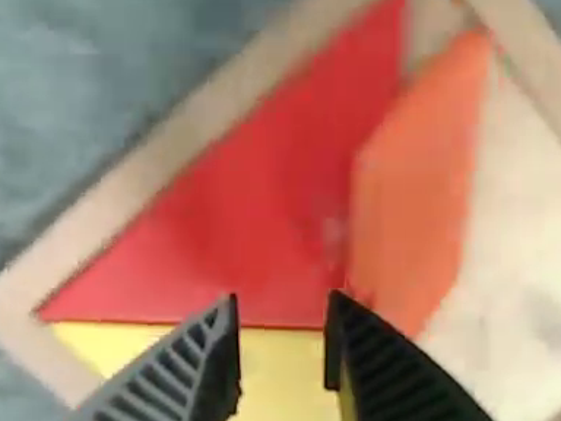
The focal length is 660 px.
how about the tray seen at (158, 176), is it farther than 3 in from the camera Yes
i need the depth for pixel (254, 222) Approx. 5.1 in
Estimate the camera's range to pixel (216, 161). Approx. 4.9 in
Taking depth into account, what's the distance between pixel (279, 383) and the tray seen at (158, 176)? Approx. 2.0 in
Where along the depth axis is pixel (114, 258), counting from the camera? Approx. 5.2 in
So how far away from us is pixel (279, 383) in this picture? Approx. 5.5 in
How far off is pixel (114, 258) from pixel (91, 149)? Approx. 0.9 in
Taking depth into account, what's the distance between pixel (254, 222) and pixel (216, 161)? Approx. 0.6 in
